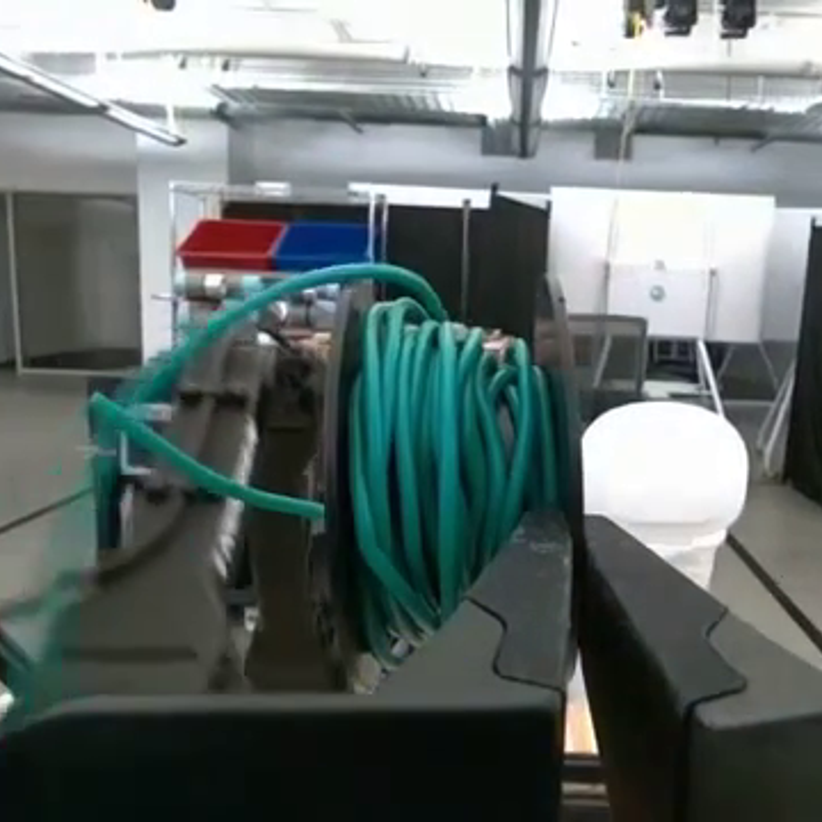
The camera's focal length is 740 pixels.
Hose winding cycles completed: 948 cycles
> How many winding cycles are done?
948 winding cycles have been completed.
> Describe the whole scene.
A dark gripper is in front of a reel wrapped in green hose, with a loose length looping out to the left. Behind it are red and blue bins, dark partitions and white boards. The room has a grey floor and an exposed ceiling with bright lighting.
> Say whether the coil at (x=432, y=457) is less than 2 inches from the pincer tips. Write 1 for yes and 0 for no.
1
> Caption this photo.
A robot gripper faces a reel wound with green hose in a large indoor workspace.
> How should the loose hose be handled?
Guide it gently, without kinking it.
